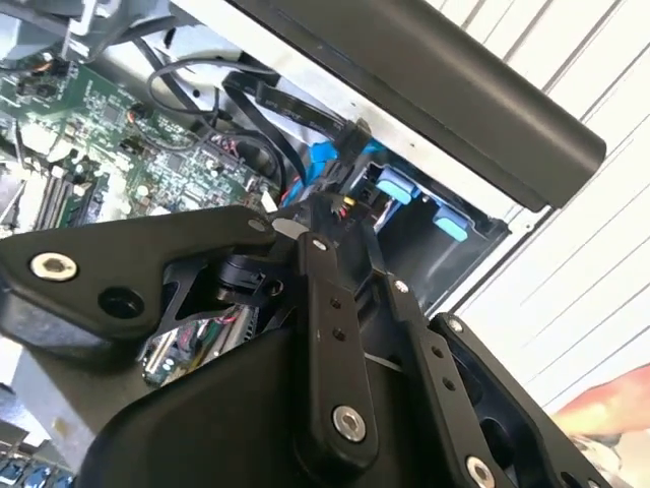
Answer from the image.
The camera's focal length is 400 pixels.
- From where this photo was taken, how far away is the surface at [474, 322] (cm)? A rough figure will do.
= 39
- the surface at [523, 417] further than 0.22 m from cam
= No
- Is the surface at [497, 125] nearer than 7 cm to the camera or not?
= No
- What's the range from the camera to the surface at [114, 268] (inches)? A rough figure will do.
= 3
